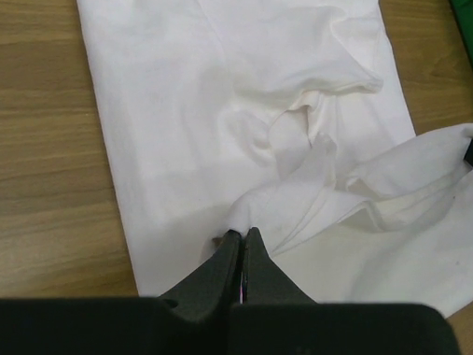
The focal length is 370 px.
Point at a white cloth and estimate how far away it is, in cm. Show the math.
Position in the image: (240, 74)
Edge pixels: (104, 137), (463, 137)
Span in the image = 463 - 104 = 359 px
Actual span ≈ 22.3 cm
Depth = focal length · actual span / span in the image = 370 · 22.3 / 359 = 23.0 cm
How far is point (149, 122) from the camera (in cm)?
20.9
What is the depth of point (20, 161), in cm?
19.2
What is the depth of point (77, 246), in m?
0.197
